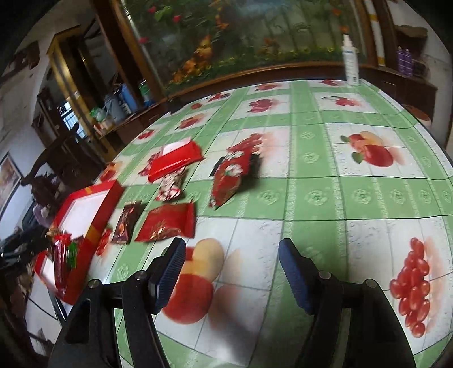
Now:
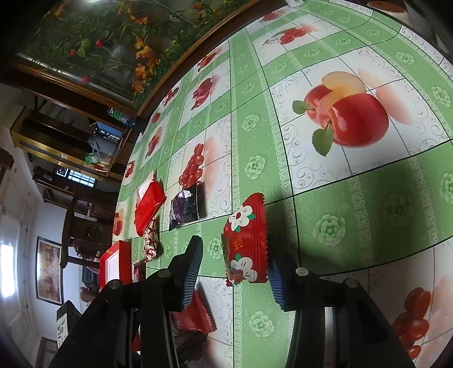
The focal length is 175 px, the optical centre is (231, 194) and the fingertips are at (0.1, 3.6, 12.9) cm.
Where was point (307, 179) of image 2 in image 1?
[347, 170]
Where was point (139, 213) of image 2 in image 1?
[161, 162]
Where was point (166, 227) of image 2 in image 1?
[200, 178]
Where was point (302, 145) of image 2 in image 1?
[345, 155]
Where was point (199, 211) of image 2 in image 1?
[252, 171]
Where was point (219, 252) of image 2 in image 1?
[271, 199]
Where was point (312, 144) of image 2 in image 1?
[351, 157]
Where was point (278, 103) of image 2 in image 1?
[331, 133]
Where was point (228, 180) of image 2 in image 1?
[286, 159]
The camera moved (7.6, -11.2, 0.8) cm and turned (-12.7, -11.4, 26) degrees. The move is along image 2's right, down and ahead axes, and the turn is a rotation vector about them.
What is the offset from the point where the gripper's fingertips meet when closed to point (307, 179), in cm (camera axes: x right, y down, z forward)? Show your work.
In image 1: (347, 170)
Lens distortion: too large to triangulate
Estimated depth ≈ 11.7 cm
Right of the camera ≈ 5.5 cm
Down from the camera ≈ -1.1 cm
From the fingertips = (right, down, depth) - fingertips = (5.5, -1.1, 11.7) - (0.1, 3.6, 12.9) = (5.4, -4.7, -1.2) cm
Would closing now pinch that exact spot? no
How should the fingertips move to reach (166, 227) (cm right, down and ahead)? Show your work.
In image 1: (200, 178)
Lens distortion: small
Corrected for the turn = (200, 178) rotated by (12.7, 11.4, -26) degrees = (221, 147)
Disparity in y = 147 - 227 = -80 px
Pixels from centre = 147 - 194 = -47 px
Depth = (focal length * move down - pixels from centre * move ahead) / disparity = (175 * (-11.2) - (-47) * 0.8) / (-80) = (-1960 - (-37.6)) / (-80) = -1922.4 / (-80) = 24.0 cm
Right of the camera ≈ -9.4 cm
Down from the camera ≈ 4.8 cm
From the fingertips = (right, down, depth) - fingertips = (-9.4, 4.8, 24.0) - (0.1, 3.6, 12.9) = (-9.5, 1.2, 11.1) cm
Would closing now pinch that exact spot? no
